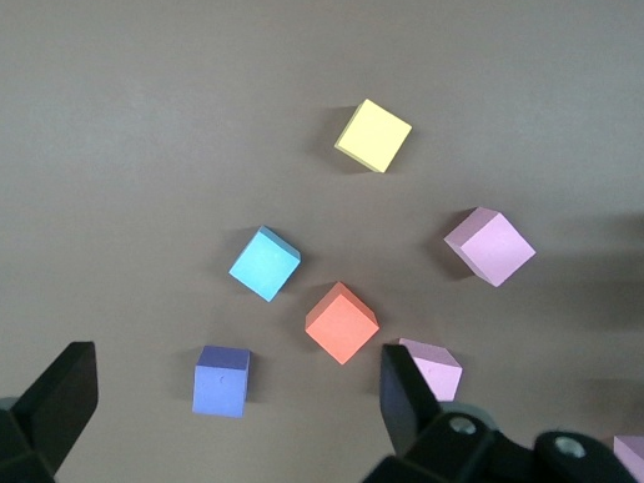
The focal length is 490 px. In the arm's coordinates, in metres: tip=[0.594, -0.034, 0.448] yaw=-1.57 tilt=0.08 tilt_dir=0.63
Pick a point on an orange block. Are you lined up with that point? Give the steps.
Orange block: at (341, 323)
Where the gripper would land: (278, 229)
Error right in the image: about 0.073 m
Error up in the image: about -0.104 m
Image right, in the arm's axes = (cos(yaw), sin(yaw)) = (cos(-1.57), sin(-1.57)) = (0.001, -1.000)
Image up, in the arm's axes = (-sin(yaw), cos(yaw)) = (1.000, 0.001)
Move = error right * image right + error up * image up = 0.073 * (0.001, -1.000) + (-0.104) * (1.000, 0.001) = (-0.104, -0.073) m
Target = tip + move = (0.594, -0.034) + (-0.104, -0.073) = (0.490, -0.107) m
Length of the move = sqrt((-0.104)^2 + (-0.073)^2) = 0.127 m
Lined up (within 0.02 m)? 0.127 >= 0.02, so no
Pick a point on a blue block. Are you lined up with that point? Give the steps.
Blue block: at (268, 258)
Where the gripper would land: (278, 229)
Error right in the image: about -0.010 m
Error up in the image: about -0.027 m
Image right, in the arm's axes = (cos(yaw), sin(yaw)) = (cos(-1.57), sin(-1.57)) = (0.001, -1.000)
Image up, in the arm's axes = (-sin(yaw), cos(yaw)) = (1.000, 0.001)
Move = error right * image right + error up * image up = -0.010 * (0.001, -1.000) + (-0.027) * (1.000, 0.001) = (-0.027, 0.010) m
Target = tip + move = (0.594, -0.034) + (-0.027, 0.010) = (0.567, -0.024) m
Length of the move = sqrt((-0.027)^2 + 0.010^2) = 0.029 m
Lined up (within 0.02 m)? 0.029 >= 0.02, so no
